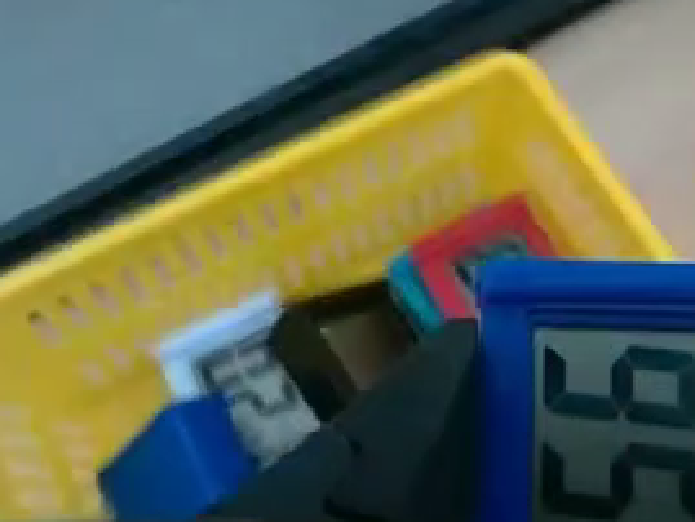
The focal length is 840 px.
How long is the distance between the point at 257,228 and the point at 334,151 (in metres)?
0.027

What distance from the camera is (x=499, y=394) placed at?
9.4cm

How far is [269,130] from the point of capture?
255 mm

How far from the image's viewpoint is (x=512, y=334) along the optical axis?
95 mm

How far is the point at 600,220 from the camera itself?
0.194 m

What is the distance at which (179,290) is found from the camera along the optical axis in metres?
0.215

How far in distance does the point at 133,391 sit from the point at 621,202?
13.3cm

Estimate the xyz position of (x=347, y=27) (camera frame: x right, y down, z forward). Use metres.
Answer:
(0.002, -0.356, 1.287)

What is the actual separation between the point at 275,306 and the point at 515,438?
141 mm

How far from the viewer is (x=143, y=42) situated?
1.313 metres

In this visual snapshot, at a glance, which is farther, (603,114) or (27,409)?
(603,114)

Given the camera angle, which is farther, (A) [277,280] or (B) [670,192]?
(B) [670,192]

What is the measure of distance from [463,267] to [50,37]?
4.072 ft

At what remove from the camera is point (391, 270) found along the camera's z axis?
0.743 feet

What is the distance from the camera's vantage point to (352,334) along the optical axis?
0.760 ft

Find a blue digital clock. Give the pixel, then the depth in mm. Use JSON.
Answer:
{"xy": [611, 440], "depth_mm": 90}

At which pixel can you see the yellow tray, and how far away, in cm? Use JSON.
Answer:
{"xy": [169, 282], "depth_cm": 21.1}

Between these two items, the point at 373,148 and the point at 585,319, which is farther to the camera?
the point at 373,148

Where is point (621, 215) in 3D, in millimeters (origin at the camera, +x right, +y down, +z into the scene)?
(62, -10, 184)
